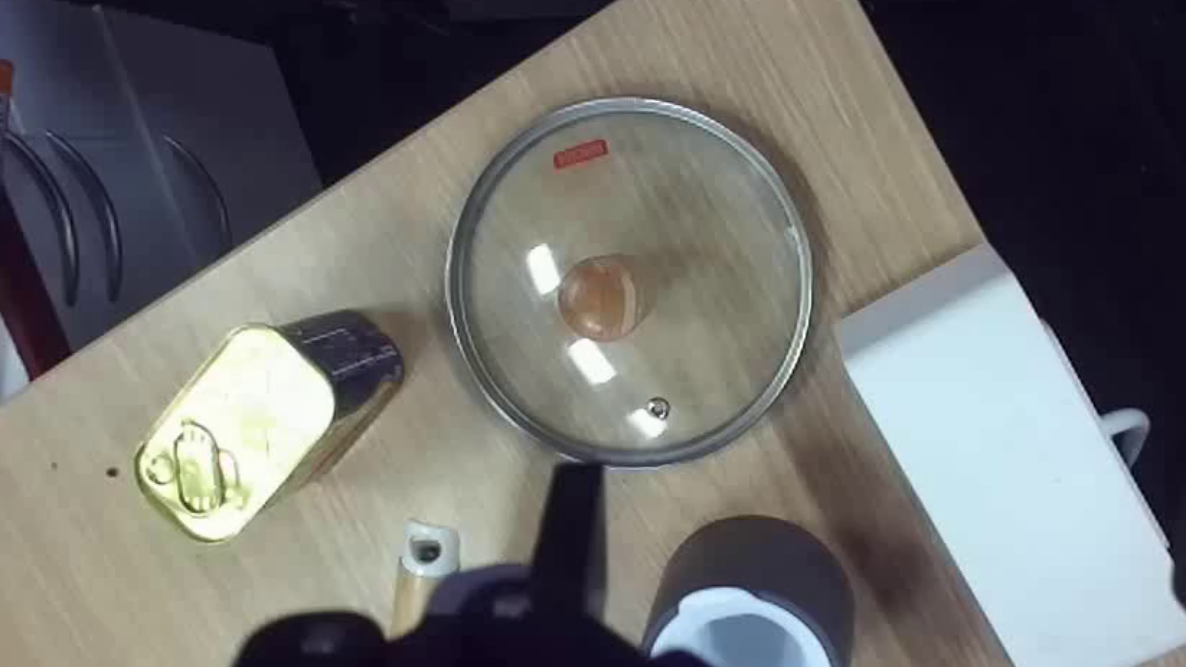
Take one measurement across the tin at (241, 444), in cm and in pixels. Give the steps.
Actual size ≈ 12.1 cm
Edge pixels: (174, 521), (357, 312)
Apparent size = √((357 - 174)² + (521 - 312)²) = 278 px
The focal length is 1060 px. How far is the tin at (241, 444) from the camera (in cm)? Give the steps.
Depth = focal length × actual size / apparent size = 1060 × 12.1 / 278 = 46.1 cm
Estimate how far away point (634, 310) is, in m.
0.441
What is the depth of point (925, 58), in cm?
113.3
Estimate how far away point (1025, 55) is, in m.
1.119
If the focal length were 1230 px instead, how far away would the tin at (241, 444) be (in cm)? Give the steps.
Depth = focal length × actual size / apparent size = 1230 × 12.1 / 278 = 53.5 cm
